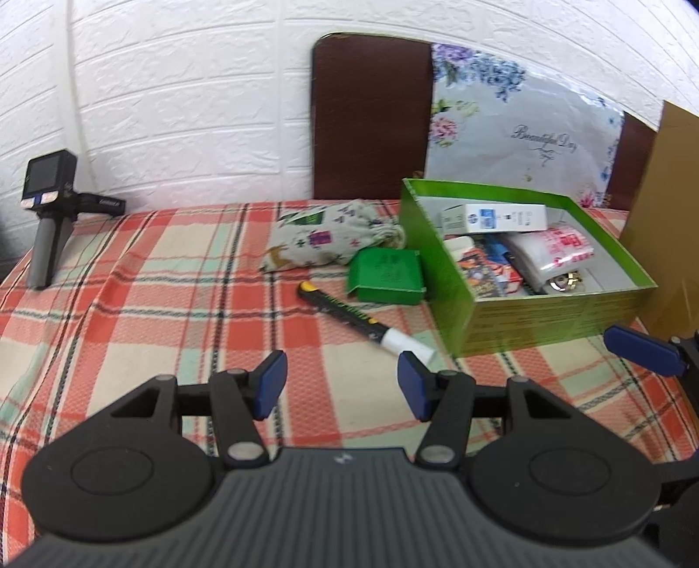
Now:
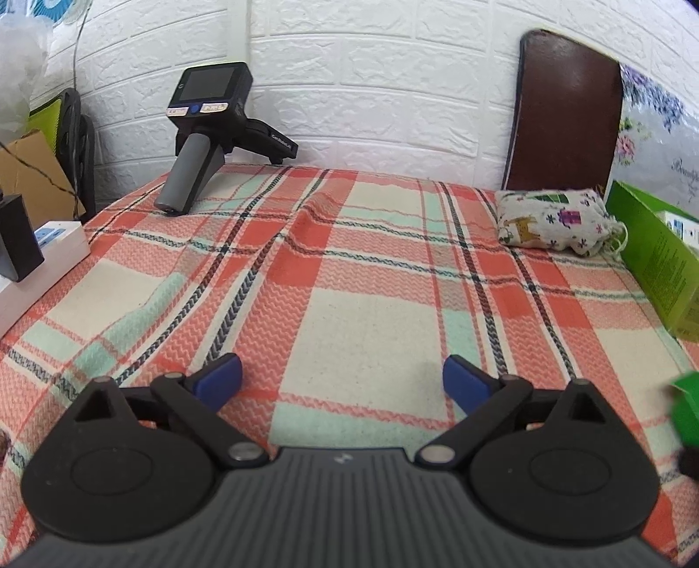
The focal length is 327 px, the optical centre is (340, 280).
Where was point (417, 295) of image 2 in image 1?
[169, 339]
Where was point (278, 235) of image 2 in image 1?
[92, 304]
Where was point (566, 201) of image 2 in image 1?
[320, 221]
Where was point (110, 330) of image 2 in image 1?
[12, 392]
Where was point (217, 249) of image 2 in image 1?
[65, 317]
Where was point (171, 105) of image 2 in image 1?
[23, 196]
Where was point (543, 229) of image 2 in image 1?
[293, 254]
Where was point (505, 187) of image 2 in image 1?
[313, 193]
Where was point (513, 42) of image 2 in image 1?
[302, 54]
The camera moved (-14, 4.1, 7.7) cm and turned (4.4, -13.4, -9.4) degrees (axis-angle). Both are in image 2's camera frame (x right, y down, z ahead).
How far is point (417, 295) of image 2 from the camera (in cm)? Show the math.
Same point in image 1: (169, 339)
Lens distortion: too large to triangulate
Depth ≈ 19.3 cm
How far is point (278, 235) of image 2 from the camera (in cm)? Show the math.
Same point in image 1: (92, 304)
Lens distortion: too large to triangulate
Depth ≈ 22.2 cm
